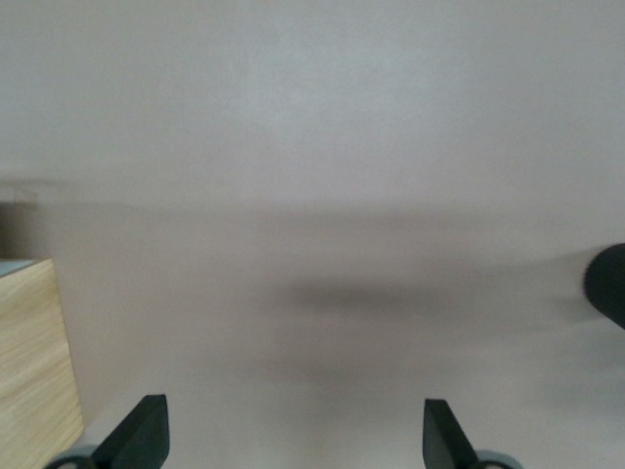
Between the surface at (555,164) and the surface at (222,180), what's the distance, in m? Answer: Approx. 0.389 m
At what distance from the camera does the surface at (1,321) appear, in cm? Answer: Approx. 47.9 cm
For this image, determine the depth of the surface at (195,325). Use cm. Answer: Approx. 56.9 cm
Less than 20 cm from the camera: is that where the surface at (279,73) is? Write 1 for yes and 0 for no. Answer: 0
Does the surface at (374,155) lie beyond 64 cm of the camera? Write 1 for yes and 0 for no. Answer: 0
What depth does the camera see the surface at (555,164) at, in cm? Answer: Approx. 49.0 cm
